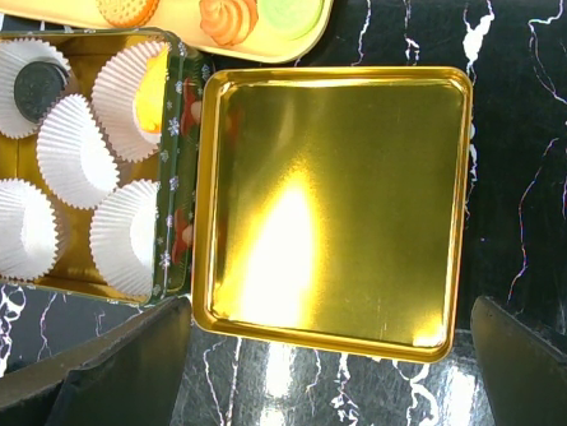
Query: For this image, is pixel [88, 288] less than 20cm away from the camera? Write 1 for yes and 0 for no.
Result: 0
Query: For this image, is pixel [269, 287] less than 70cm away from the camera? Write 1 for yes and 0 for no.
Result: 1
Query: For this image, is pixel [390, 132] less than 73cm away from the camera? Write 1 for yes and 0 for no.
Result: 1
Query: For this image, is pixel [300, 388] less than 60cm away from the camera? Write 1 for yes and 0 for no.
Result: 1
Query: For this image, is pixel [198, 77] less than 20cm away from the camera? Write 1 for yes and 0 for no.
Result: 0
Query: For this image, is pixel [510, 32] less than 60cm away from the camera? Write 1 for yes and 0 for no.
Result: 1
